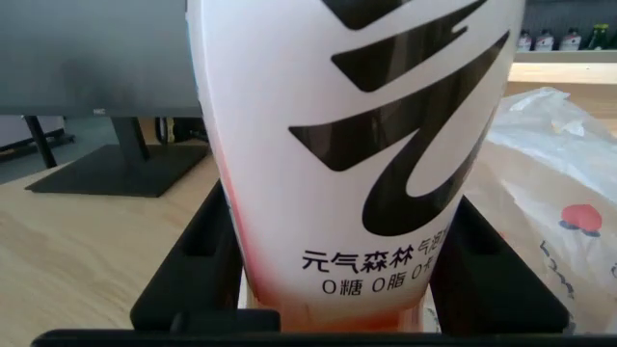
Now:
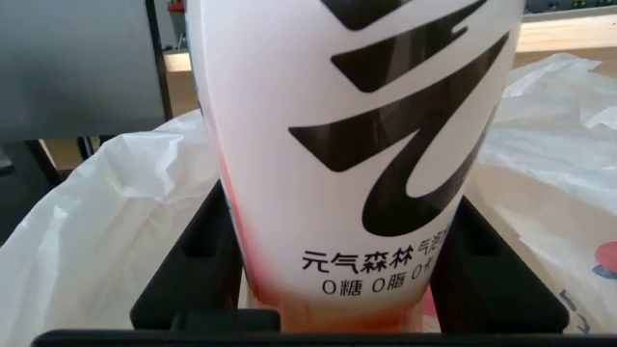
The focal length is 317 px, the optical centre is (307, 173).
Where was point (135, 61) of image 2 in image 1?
hidden
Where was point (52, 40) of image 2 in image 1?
[172, 43]
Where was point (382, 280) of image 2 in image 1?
on the gripper
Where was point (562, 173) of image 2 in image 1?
[537, 152]
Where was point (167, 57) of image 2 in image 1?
hidden
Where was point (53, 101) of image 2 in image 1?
[166, 89]
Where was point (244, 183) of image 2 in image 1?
on the gripper
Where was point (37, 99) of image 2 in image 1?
[153, 87]
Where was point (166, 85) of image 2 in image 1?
hidden
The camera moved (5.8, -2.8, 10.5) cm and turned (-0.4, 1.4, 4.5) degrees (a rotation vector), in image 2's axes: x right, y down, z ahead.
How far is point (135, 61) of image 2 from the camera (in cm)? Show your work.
In image 1: hidden, so can't triangulate
Estimated depth ≈ 32.7 cm
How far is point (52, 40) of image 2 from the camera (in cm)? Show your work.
In image 1: (172, 43)
Lens distortion: small
With the camera's turn undone = (172, 43) rotated by (0.4, -1.4, -4.5) degrees = (152, 50)
Shift in x = 152 - 52 = 100 px
Pixels from centre = 152 - 307 = -155 px
Depth = (focal length * move right - pixels from centre * move ahead) / shift = (317 * 5.8 - (-155) * 10.5) / 100 = (1838.6 - (-1627.5)) / 100 = 3466.1 / 100 = 34.7 cm
